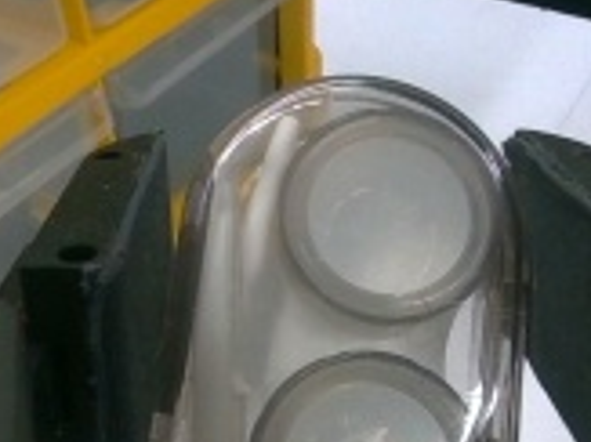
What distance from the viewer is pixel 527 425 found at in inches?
11.45

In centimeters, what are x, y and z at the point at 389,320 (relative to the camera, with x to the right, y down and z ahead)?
(1.0, 1.1, 8.5)

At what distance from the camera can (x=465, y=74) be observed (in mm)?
474

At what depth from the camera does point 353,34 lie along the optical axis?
20.13 inches

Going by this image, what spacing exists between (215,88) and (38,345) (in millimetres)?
285

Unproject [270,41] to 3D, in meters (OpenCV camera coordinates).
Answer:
(-0.012, -0.084, 0.376)

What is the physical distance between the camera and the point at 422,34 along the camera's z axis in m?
0.51

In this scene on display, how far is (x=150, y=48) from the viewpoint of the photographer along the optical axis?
290mm

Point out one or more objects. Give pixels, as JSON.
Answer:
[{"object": "clear capsule case", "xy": [346, 356]}]

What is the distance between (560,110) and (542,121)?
16mm

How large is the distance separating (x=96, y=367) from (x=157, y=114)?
25.3cm

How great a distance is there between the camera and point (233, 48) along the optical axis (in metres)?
0.35

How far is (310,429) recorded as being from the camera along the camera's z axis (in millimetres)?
81

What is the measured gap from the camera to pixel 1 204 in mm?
248
